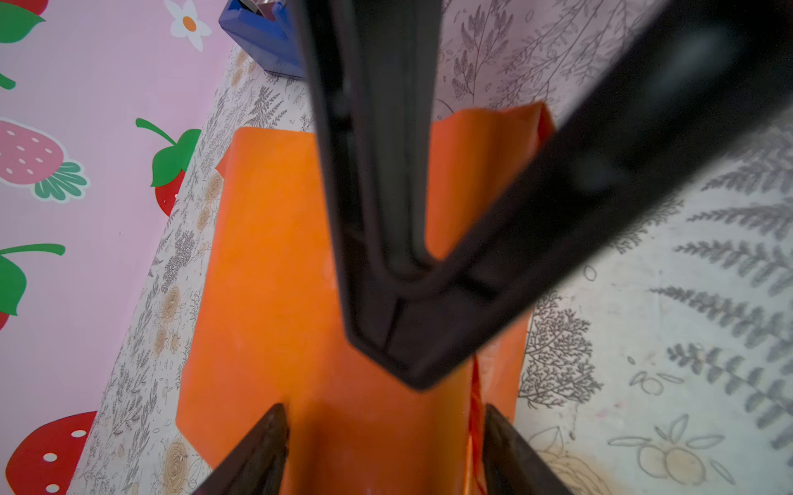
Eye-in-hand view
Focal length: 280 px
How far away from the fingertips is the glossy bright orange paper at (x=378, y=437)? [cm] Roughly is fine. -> 2 cm
